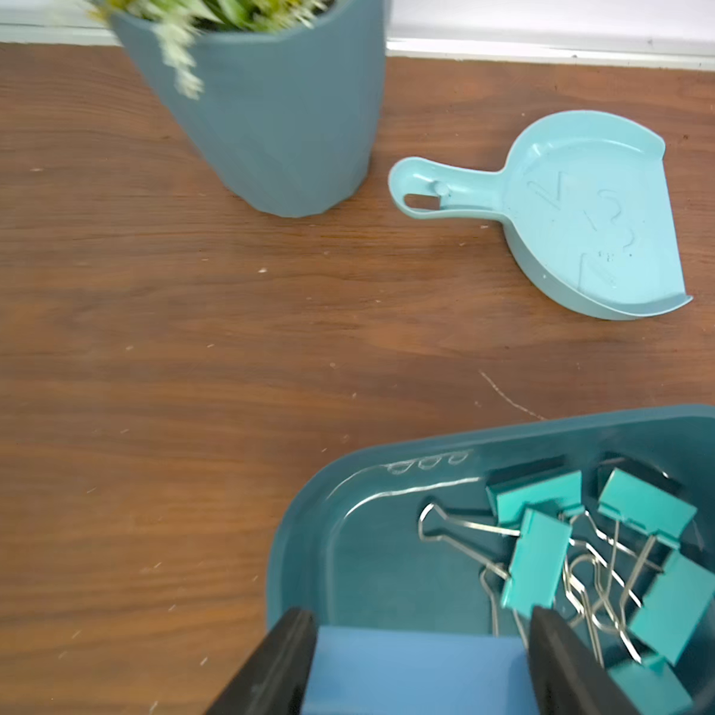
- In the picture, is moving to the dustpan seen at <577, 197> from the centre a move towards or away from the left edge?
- Away from
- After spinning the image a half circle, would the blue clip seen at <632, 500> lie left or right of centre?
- Left
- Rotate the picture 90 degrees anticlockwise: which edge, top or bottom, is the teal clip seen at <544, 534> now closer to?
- Top
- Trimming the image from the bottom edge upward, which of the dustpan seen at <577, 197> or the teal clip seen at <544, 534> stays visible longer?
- The dustpan
